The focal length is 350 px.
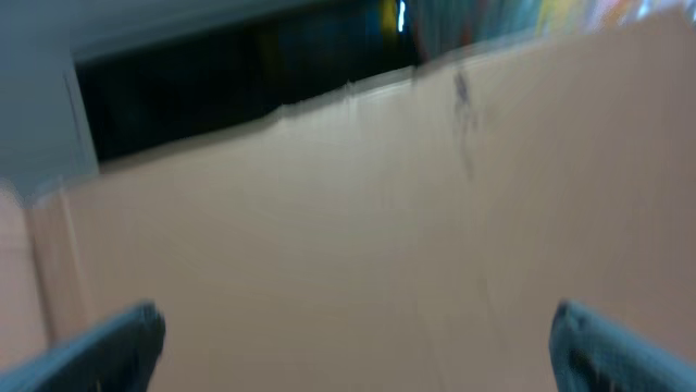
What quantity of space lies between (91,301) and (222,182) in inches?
14.47

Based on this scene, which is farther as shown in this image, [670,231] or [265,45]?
[265,45]

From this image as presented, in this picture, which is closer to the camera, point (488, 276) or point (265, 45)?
point (488, 276)

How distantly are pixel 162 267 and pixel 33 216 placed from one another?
1.122 feet

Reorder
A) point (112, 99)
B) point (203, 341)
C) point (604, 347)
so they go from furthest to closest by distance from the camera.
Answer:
point (112, 99), point (203, 341), point (604, 347)

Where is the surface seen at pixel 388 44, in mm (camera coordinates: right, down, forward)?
(350, -1348, 3119)

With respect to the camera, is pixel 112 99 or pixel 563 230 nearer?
pixel 563 230

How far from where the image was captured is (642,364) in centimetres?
6.6

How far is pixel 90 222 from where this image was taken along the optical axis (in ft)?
2.50

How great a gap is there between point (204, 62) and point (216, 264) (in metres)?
2.83

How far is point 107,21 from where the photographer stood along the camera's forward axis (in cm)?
295.7

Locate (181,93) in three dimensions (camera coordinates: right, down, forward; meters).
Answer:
(-1.438, -0.885, 3.006)

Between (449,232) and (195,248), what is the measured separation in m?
0.53

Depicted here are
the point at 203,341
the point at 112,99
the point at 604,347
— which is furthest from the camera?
the point at 112,99

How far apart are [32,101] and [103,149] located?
55.3 centimetres

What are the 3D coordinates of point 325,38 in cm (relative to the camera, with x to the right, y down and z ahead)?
(-20.8, -139.5, 311.5)

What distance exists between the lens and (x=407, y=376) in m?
0.71

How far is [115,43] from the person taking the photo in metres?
2.98

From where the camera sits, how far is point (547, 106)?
78.2cm

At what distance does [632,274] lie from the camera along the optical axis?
2.424ft

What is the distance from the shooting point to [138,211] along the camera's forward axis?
75.2cm

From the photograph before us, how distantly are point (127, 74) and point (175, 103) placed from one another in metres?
0.51

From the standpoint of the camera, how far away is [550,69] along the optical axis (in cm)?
79.3
